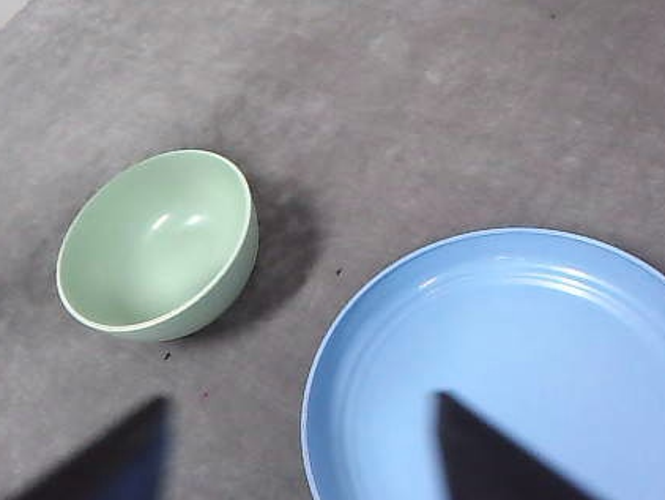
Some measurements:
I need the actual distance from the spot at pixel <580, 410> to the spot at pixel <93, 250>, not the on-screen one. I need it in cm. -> I'd say 32.5 centimeters.
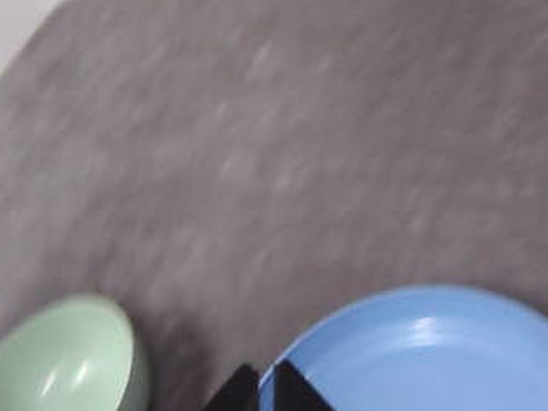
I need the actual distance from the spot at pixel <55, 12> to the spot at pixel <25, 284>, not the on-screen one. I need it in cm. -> I'd say 51.8 centimeters.
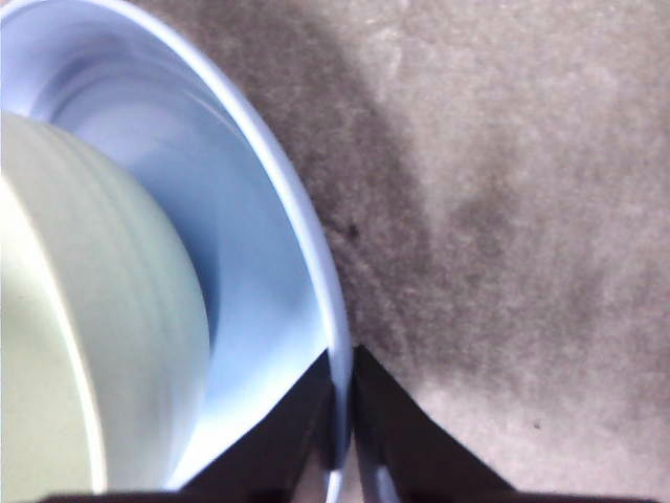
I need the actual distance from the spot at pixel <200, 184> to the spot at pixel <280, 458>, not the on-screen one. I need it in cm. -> I'd say 9.3 centimeters.
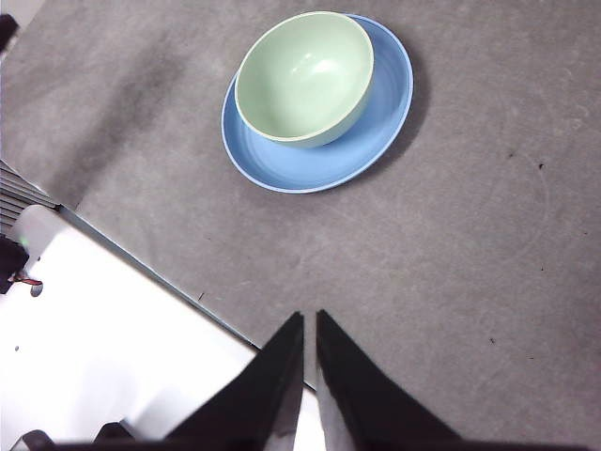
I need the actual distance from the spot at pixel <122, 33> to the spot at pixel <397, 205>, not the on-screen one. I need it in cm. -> I'd say 47.8 centimeters.
